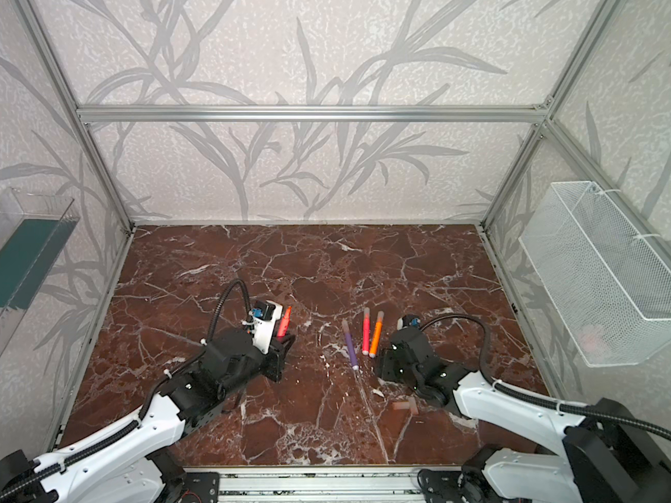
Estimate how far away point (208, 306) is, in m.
1.041
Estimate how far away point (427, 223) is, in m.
1.247
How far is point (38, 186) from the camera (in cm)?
85.6
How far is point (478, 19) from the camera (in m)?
0.827
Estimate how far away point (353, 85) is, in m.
0.936
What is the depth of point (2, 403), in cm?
74.9
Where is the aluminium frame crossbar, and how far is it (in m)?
(289, 114), 0.971 m
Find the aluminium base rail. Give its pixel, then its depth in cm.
(277, 492), 76.6 cm
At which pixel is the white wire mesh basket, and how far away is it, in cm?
(616, 297), 64.2 cm
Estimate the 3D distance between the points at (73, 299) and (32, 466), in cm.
64.2
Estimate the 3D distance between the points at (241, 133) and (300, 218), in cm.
36.2
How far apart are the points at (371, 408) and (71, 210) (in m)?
0.772
